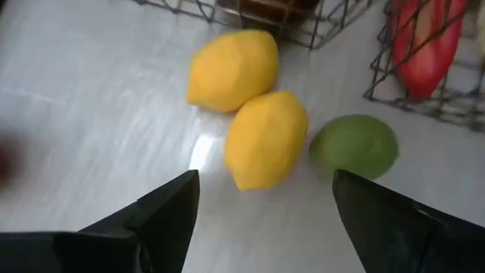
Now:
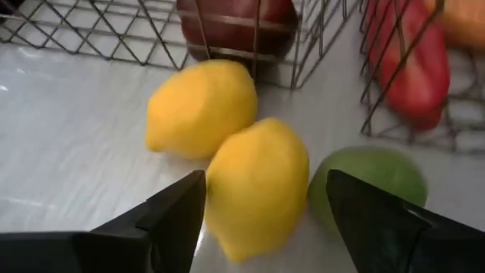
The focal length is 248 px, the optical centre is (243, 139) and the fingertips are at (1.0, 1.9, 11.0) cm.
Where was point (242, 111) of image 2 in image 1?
[263, 78]
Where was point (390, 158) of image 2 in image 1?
[376, 132]
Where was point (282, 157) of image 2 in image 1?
[285, 131]
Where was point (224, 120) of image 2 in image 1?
[248, 86]
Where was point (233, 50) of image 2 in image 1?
[262, 18]
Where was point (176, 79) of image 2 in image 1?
[212, 47]
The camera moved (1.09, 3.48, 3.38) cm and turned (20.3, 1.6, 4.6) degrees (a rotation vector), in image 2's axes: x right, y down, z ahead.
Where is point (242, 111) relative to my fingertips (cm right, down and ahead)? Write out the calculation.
Same point in image 1: (263, 78)
Lens distortion: small
With the camera's turn undone = (263, 78) rotated by (-20.3, -1.6, -4.6) degrees = (254, 166)
Parallax in y = 166 - 111 = 55 px
Pixels from centre = 166 - 139 = 27 px
Depth = (focal length · move down - pixels from centre · move ahead) / parallax = (248 · 3.48 - 27 · 3.38) / 55 = (863.04 - 91.26) / 55 = 771.78 / 55 = 14.0 cm
Right of the camera = (x - centre x) · depth / focal length = (242 - 243) · 14.0 / 248 = -0.1 cm
Down from the camera = (y - centre y) · depth / focal length = (111 - 139) · 14.0 / 248 = -1.6 cm
Offset = (right, down, depth) - fingertips = (-0.1, -1.6, 14.0) - (1.0, 1.9, 11.0) = (-1.1, -3.5, 3.0) cm
Between the fingers? no
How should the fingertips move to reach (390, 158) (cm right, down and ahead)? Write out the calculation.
Same point in image 1: (376, 132)
Lens distortion: small
With the camera's turn undone = (376, 132) rotated by (-20.3, -1.6, -4.6) degrees = (376, 211)
Parallax in y = 211 - 158 = 53 px
Pixels from centre = 211 - 139 = 72 px
Depth = (focal length · move down - pixels from centre · move ahead) / parallax = (248 · 3.48 - 72 · 3.38) / 53 = (863.04 - 243.36) / 53 = 619.68 / 53 = 11.7 cm
Right of the camera = (x - centre x) · depth / focal length = (390 - 243) · 11.7 / 248 = 6.9 cm
Down from the camera = (y - centre y) · depth / focal length = (158 - 139) · 11.7 / 248 = 0.9 cm
Offset = (right, down, depth) - fingertips = (6.9, 0.9, 11.7) - (1.0, 1.9, 11.0) = (5.9, -1.0, 0.7) cm
Between the fingers? no
